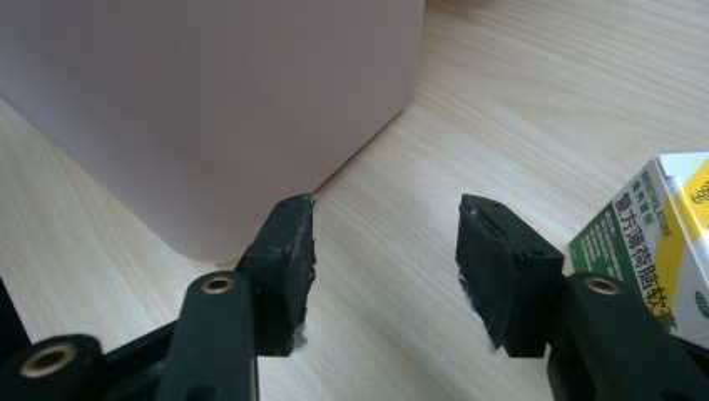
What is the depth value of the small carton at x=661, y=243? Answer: 9.8 cm
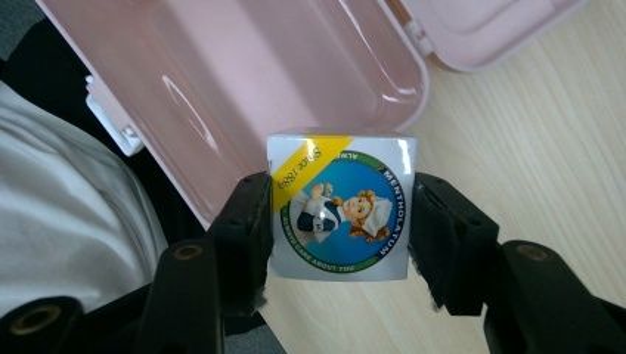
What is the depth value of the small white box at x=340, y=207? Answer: 8.2 cm
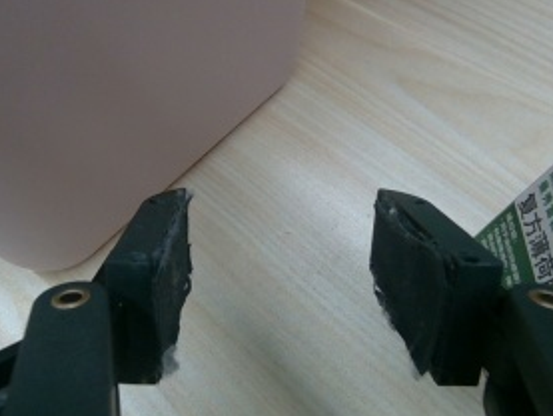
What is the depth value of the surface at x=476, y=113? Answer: 19.5 cm
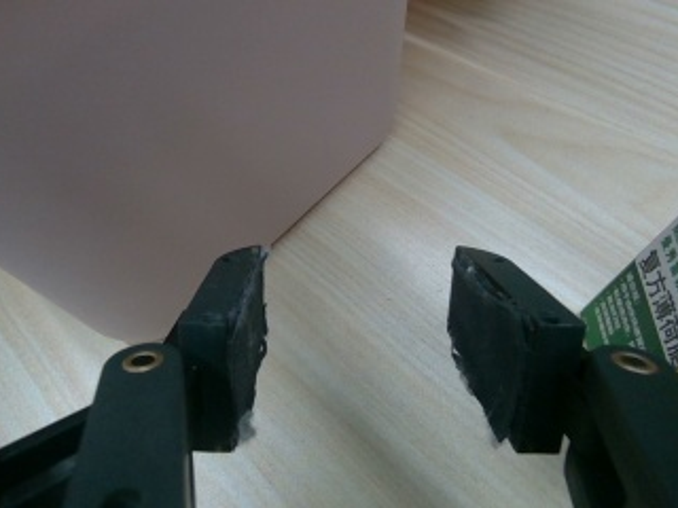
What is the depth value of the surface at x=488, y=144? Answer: 19.8 cm
